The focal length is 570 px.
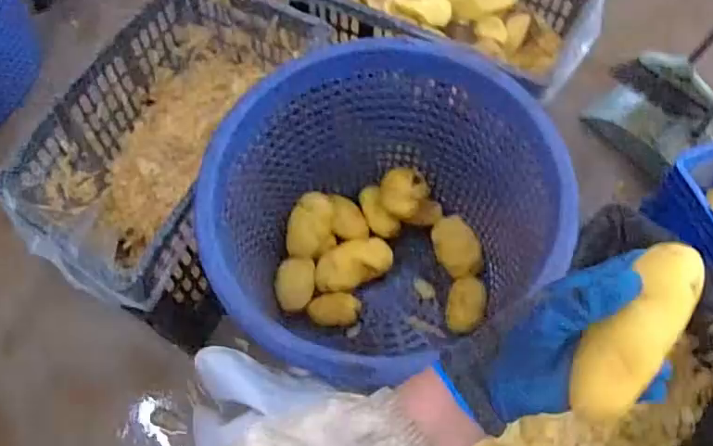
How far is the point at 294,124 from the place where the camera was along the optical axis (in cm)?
81.7

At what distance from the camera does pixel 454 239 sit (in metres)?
1.00

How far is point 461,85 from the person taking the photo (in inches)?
31.14

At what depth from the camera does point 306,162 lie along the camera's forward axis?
35.36 inches

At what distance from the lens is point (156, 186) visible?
3.337 ft

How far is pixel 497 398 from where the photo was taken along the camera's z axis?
0.34m

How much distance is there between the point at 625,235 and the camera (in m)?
0.71

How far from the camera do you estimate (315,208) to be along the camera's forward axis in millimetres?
952

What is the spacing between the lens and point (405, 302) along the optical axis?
0.96 m

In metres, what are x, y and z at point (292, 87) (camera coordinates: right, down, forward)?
(-0.093, -0.179, 0.754)

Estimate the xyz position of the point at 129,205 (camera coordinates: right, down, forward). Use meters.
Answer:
(-0.444, -0.043, 1.041)
